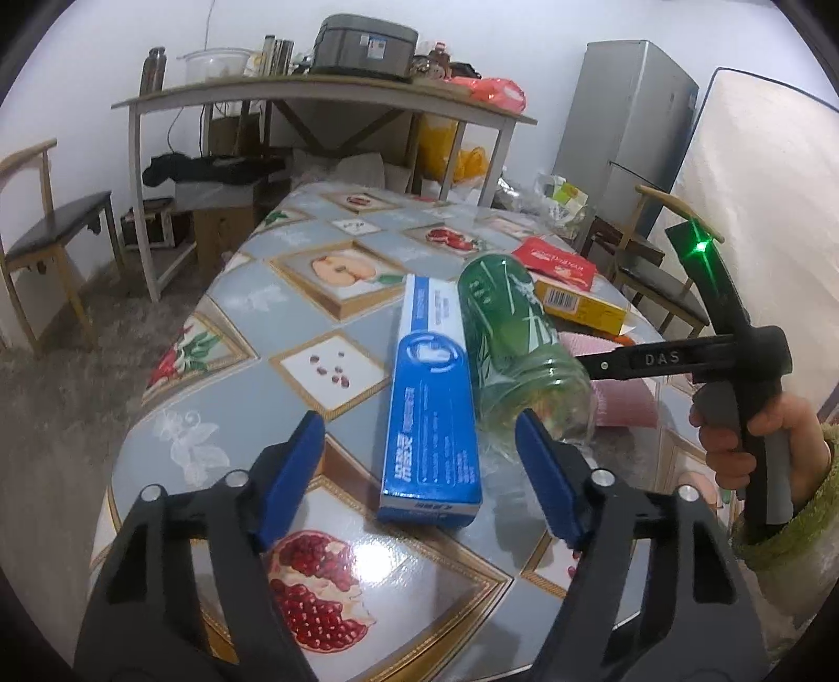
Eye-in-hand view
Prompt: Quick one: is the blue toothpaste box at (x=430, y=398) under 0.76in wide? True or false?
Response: False.

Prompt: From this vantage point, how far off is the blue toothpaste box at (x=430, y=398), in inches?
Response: 6.8

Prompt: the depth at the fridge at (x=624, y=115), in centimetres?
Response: 121.9

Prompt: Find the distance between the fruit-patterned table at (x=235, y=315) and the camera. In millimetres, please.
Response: 234

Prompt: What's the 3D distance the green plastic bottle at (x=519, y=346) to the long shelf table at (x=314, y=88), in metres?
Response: 0.776

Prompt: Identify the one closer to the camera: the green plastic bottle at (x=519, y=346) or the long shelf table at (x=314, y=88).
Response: green plastic bottle

